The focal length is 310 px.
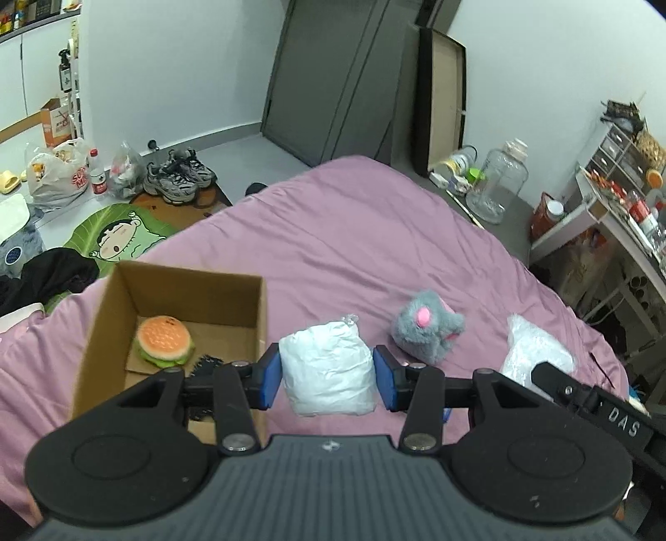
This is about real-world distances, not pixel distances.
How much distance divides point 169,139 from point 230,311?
1227 mm

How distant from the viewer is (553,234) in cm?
59.6

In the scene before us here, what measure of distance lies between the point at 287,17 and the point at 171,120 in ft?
2.395

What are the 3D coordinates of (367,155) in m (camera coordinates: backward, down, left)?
(-1.241, -0.518, -0.162)

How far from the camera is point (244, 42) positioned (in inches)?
41.30

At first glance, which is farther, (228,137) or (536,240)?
(228,137)

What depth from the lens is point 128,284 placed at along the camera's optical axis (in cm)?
26.3

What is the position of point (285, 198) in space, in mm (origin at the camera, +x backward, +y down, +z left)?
(-487, -126, 71)

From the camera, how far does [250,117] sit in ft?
4.705

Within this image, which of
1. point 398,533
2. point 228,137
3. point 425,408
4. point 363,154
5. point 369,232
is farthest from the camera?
point 228,137

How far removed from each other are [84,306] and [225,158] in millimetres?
1211

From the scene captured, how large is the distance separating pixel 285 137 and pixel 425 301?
1400mm

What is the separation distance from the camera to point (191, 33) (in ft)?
2.752

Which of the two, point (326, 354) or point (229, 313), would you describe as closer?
point (326, 354)

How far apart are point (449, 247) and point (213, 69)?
1.226m

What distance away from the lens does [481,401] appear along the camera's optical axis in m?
0.074

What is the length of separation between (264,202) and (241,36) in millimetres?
1115

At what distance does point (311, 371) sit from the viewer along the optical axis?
5.13 inches

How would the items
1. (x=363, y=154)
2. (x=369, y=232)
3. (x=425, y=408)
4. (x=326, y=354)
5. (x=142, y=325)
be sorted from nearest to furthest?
(x=425, y=408), (x=326, y=354), (x=142, y=325), (x=369, y=232), (x=363, y=154)

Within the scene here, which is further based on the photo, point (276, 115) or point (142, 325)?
point (276, 115)

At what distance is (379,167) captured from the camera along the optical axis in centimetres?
63.6

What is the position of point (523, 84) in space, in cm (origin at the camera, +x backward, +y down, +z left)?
(-70.8, -61.8, -62.3)

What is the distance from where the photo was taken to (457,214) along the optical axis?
23.37 inches
